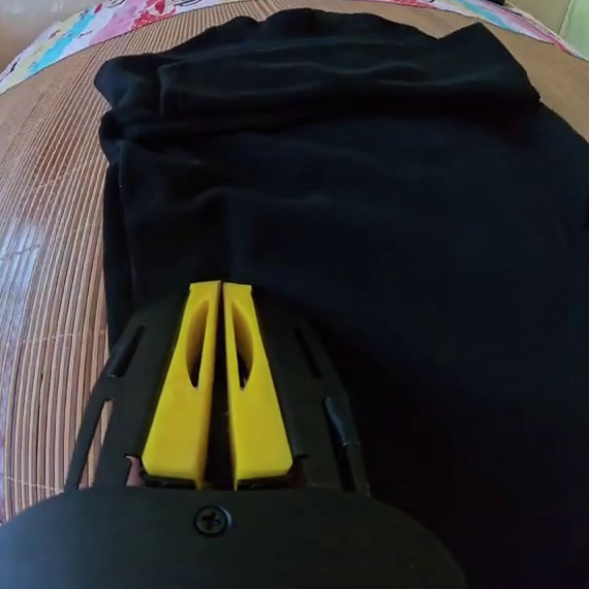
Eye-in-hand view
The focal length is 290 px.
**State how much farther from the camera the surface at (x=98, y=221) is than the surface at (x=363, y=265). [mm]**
29 millimetres

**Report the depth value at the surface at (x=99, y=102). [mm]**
271 millimetres

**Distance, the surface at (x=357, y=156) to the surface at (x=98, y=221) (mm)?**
200 millimetres

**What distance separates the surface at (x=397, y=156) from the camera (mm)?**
194 millimetres

